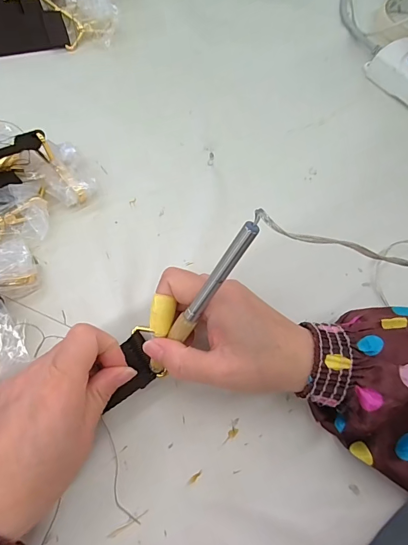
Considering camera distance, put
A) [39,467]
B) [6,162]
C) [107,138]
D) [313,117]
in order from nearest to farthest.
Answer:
[39,467], [6,162], [107,138], [313,117]

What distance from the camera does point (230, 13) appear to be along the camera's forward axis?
0.494m

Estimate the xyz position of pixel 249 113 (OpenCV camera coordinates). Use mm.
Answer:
(51, -179, 411)

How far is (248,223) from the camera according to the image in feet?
0.628

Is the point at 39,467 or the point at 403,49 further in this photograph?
the point at 403,49

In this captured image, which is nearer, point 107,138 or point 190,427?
point 190,427

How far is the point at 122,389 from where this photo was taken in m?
0.264

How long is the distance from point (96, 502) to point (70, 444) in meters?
0.063

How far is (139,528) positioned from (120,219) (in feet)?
0.761

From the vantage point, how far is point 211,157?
37.0 centimetres

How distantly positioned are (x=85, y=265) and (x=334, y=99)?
34.9 cm

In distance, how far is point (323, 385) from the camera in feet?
0.756

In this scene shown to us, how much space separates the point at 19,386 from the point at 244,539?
16.7cm

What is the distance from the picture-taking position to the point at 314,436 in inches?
10.36

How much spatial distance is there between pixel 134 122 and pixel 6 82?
13.1cm

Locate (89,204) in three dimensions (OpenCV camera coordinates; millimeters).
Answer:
(-102, -61, 328)

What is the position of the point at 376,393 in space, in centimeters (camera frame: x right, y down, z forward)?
(10.4, 7.3, 22.1)

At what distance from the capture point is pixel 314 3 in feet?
1.708

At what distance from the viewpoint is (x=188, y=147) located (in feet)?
1.230

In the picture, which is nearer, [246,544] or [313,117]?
[246,544]

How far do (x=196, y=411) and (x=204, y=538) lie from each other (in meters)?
0.075

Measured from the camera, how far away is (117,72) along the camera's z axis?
414mm

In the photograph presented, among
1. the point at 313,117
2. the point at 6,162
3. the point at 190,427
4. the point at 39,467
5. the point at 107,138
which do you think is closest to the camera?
the point at 39,467
